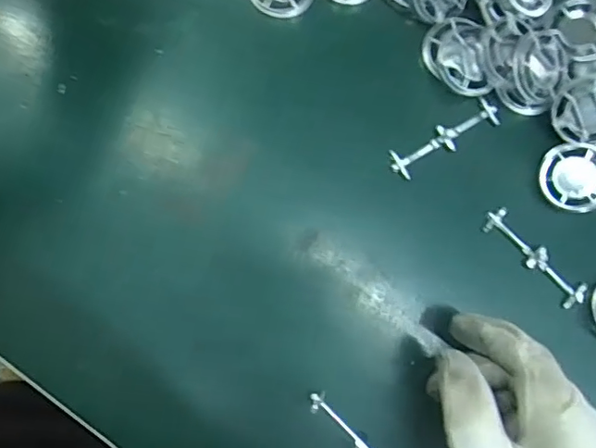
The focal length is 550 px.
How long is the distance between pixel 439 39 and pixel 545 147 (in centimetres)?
8.9

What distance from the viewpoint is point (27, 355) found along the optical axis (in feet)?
0.995

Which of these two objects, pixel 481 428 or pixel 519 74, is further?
pixel 519 74

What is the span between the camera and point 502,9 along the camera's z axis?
32.2cm

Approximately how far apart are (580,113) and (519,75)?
41 millimetres

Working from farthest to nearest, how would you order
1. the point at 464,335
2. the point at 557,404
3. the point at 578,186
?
the point at 578,186, the point at 464,335, the point at 557,404

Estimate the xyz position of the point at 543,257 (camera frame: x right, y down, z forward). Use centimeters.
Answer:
(14.1, 1.9, 31.4)

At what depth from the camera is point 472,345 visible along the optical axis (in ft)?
0.909

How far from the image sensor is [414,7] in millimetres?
325

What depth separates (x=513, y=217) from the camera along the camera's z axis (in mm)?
322

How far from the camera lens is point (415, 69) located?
344 mm

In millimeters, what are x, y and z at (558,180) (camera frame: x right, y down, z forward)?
(151, -25, 317)

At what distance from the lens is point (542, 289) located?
32.0cm

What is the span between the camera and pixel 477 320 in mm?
277

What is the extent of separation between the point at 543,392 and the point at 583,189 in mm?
128

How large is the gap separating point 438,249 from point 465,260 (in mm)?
17

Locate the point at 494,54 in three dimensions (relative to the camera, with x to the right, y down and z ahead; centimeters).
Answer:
(11.3, -9.7, 31.3)

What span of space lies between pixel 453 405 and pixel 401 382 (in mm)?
70

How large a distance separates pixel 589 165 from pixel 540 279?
0.070 meters

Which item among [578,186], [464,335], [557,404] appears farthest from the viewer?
[578,186]

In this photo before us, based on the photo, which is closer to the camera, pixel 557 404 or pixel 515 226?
pixel 557 404

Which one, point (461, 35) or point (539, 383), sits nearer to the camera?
point (539, 383)

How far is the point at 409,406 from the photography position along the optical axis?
1.049 ft
